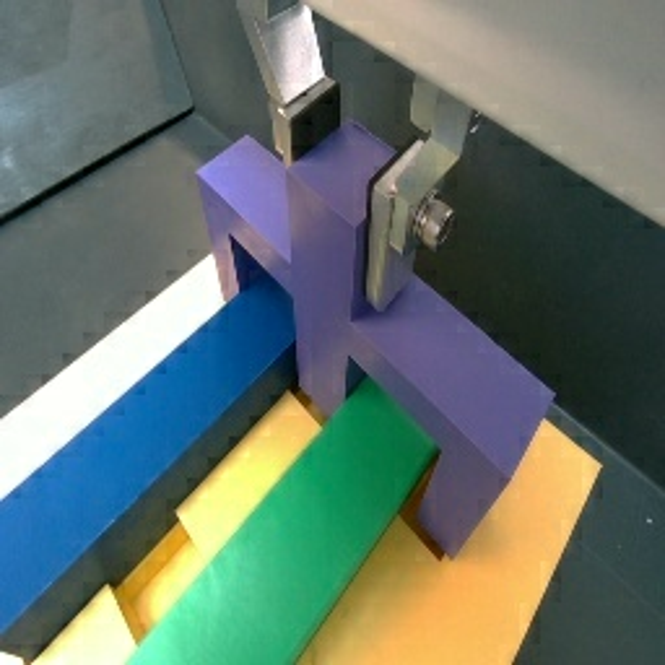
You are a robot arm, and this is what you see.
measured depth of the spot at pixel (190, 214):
37.7cm
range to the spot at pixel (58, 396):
21.7cm
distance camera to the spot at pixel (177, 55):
46.1cm
